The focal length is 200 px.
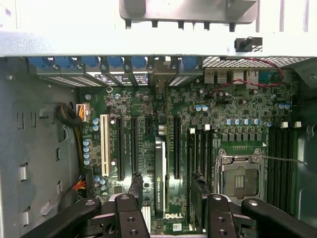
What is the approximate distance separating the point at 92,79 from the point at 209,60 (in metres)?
0.128

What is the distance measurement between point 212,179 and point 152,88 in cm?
16.0

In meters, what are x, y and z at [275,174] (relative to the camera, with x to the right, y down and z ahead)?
(0.178, 0.081, 0.293)

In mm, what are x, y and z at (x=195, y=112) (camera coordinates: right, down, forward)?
(55, -13, 284)

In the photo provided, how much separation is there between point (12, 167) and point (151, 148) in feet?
0.558

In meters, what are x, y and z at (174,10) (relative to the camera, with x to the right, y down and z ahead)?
(0.024, -0.164, 0.288)

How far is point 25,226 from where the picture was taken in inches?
6.36

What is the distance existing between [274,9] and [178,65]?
243 millimetres

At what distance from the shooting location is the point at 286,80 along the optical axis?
0.866ft

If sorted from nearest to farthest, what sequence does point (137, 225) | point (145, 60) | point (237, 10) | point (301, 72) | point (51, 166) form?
point (137, 225), point (145, 60), point (51, 166), point (301, 72), point (237, 10)

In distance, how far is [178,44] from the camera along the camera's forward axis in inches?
5.09

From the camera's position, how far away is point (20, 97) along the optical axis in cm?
15.7

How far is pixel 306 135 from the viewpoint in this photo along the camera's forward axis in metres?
0.282

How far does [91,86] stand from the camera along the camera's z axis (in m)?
0.265

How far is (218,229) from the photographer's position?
0.253ft

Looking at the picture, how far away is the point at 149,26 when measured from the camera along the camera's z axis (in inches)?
11.46

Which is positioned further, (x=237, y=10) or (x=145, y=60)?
(x=237, y=10)

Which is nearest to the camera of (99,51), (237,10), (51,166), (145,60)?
(99,51)

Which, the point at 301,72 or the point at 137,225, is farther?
the point at 301,72

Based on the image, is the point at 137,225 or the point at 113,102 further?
the point at 113,102

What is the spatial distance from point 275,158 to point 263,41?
7.64 inches

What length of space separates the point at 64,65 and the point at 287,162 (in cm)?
32.2

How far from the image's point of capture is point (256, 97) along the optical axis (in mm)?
287
